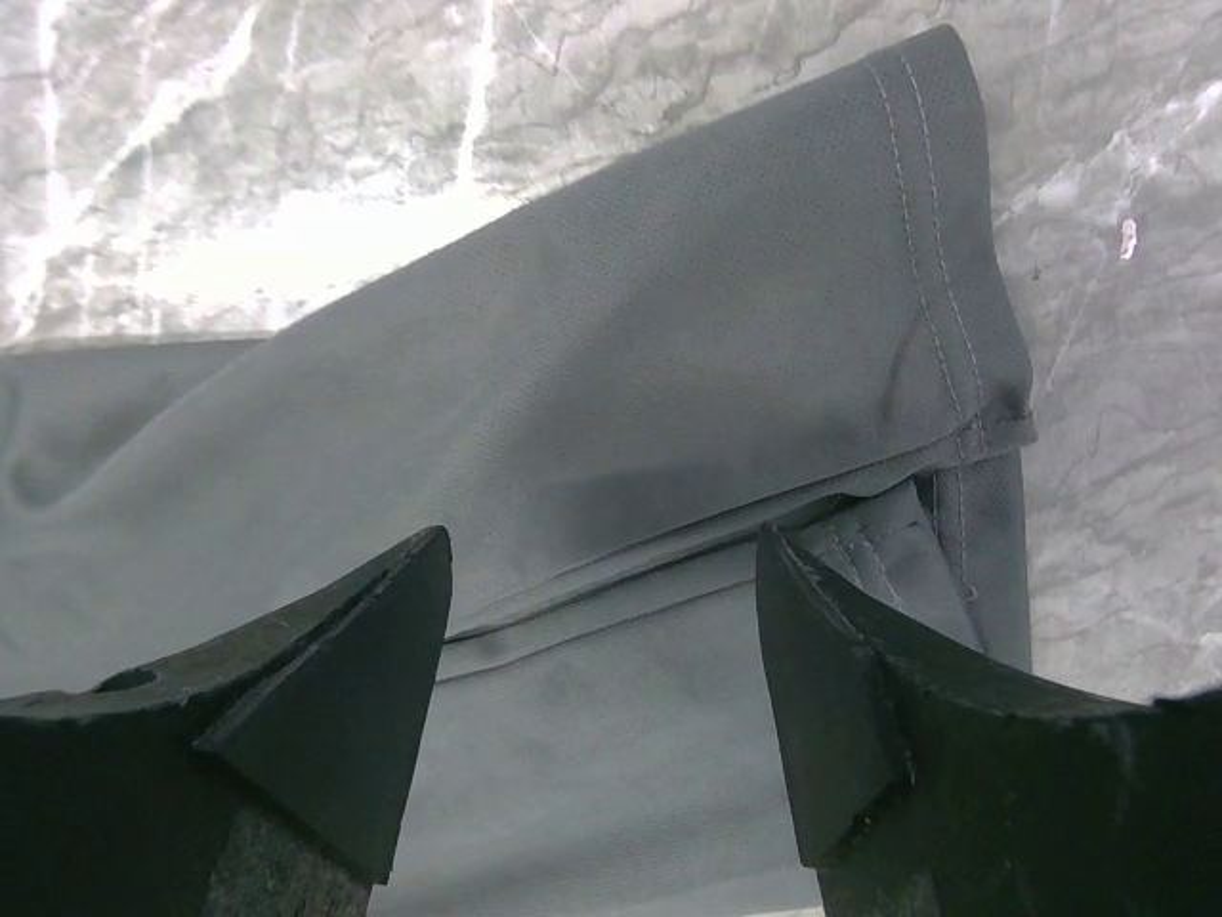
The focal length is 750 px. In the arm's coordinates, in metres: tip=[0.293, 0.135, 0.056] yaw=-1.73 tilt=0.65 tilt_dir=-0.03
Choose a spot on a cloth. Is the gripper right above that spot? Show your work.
Cloth: pixel (749, 325)
Spot straight below the gripper: (620, 495)
Error right in the picture ≈ 0.030 m
Error up in the picture ≈ 0.041 m
Picture right, in the arm's axes = (cos(yaw), sin(yaw)) = (cos(-1.73), sin(-1.73)) = (-0.159, -0.987)
Picture up, in the arm's axes = (-sin(yaw), cos(yaw)) = (0.987, -0.159)
Move = error right × picture right + error up × picture up = 0.030 × (-0.159, -0.987) + 0.041 × (0.987, -0.159) = (0.036, -0.036) m
Target = tip + move = (0.293, 0.135) + (0.036, -0.036) = (0.329, 0.099) m
Distance to move = √(0.036² + (-0.036)²) = 0.051 m
Lined up (within 0.02 m)? 0.051 ≥ 0.02, so no
